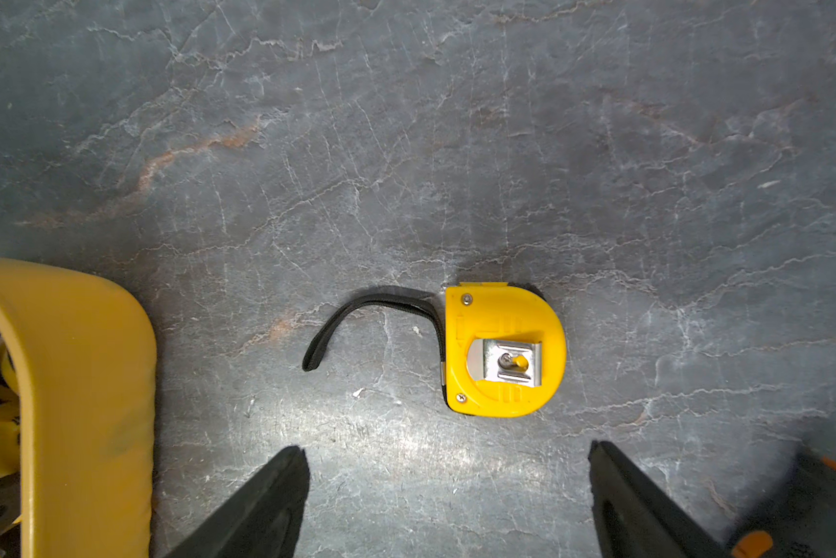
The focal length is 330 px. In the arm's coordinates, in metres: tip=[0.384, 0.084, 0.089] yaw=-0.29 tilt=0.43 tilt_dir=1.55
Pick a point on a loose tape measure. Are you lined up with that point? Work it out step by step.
Loose tape measure: at (506, 351)
Where the gripper would land: (462, 397)
Error right in the picture ≈ 0.020 m
Error up in the picture ≈ 0.022 m
Picture right, in the arm's axes = (cos(yaw), sin(yaw)) = (cos(-0.29), sin(-0.29)) = (0.958, -0.286)
Picture up, in the arm's axes = (-sin(yaw), cos(yaw)) = (0.286, 0.958)
Move = error right × picture right + error up × picture up = 0.020 × (0.958, -0.286) + 0.022 × (0.286, 0.958) = (0.025, 0.015) m
Goal = tip + move = (0.384, 0.084) + (0.025, 0.015) = (0.409, 0.099) m
Length of the move = √(0.025² + 0.015²) = 0.029 m
Lined up (within 0.02 m)? 0.029 ≥ 0.02, so no
